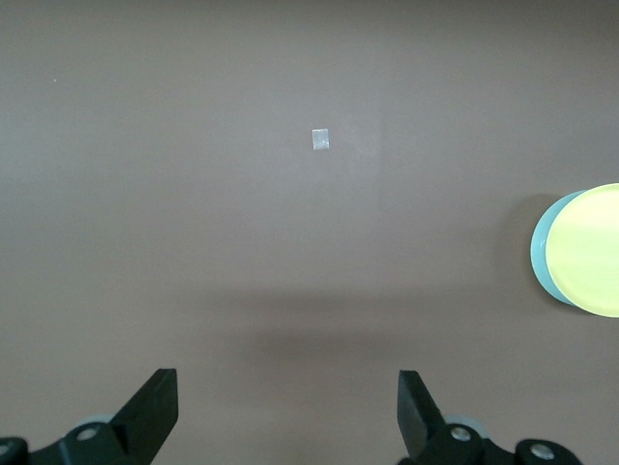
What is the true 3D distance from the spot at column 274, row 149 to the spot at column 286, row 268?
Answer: About 181 mm.
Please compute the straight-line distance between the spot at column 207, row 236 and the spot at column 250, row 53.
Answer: About 280 mm.
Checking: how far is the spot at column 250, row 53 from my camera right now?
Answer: About 548 mm.
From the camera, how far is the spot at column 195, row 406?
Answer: About 606 mm.
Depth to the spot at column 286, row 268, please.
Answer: About 580 mm.
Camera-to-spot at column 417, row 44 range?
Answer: About 538 mm.
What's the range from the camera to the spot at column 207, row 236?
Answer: About 579 mm.
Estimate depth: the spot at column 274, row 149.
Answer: About 561 mm.
